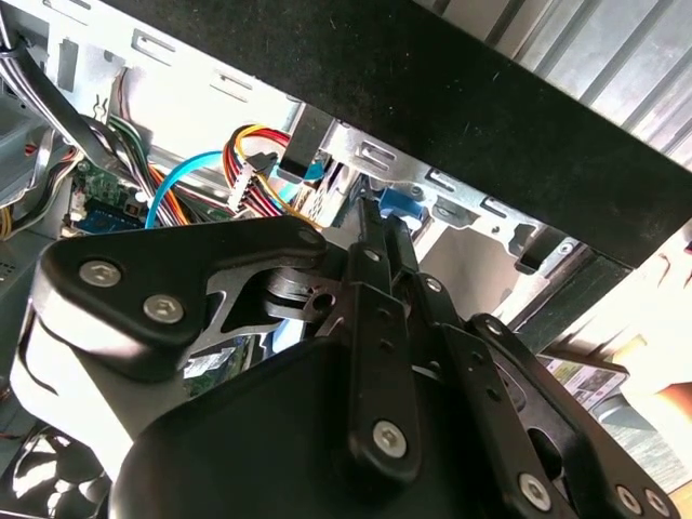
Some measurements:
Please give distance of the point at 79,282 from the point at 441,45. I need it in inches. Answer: 3.9 in
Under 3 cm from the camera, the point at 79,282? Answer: No
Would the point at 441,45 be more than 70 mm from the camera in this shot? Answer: Yes
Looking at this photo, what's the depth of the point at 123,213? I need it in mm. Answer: 319 mm
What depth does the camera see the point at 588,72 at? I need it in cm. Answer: 27.7 cm
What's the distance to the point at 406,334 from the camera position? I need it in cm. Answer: 9.2 cm
